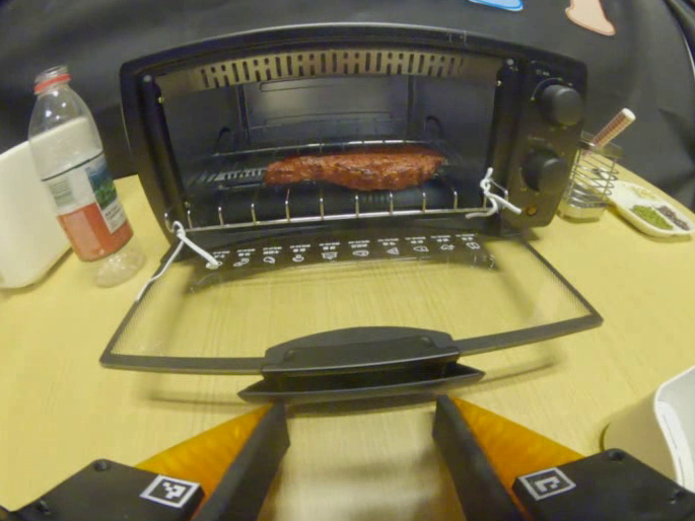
* **the surface at x=368, y=247 distance to camera:** 0.263m
* **viewer distance to the surface at x=192, y=435:** 0.145m
* **dist the surface at x=221, y=434 to the surface at x=368, y=247:** 0.193m
* **farther from lens, the surface at x=369, y=54 or the surface at x=555, y=466:** The surface at x=369, y=54
